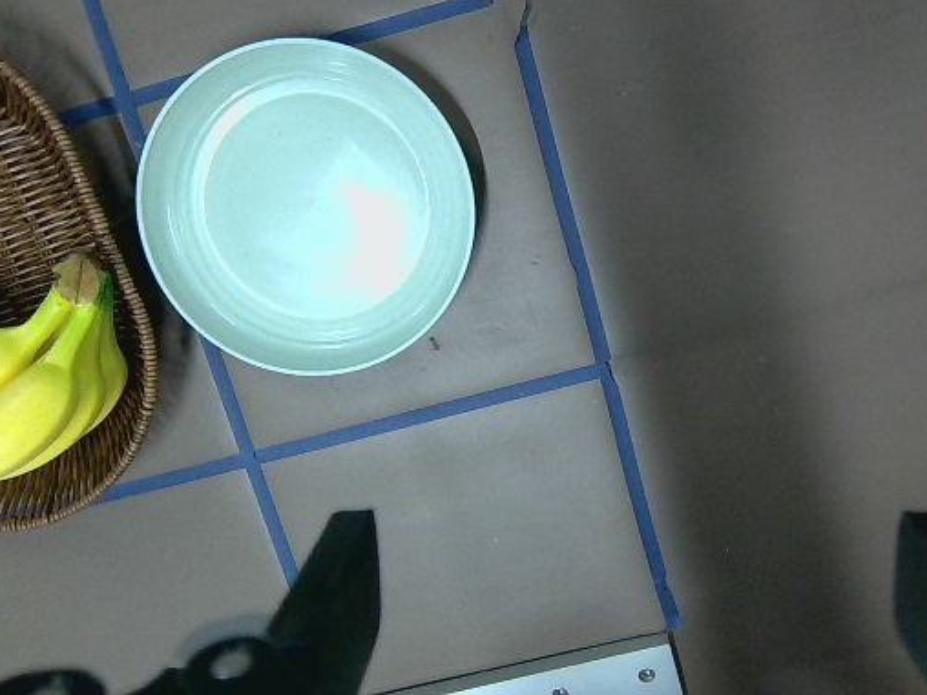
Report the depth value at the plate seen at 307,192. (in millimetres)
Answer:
509
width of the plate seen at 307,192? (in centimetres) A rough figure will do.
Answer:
19
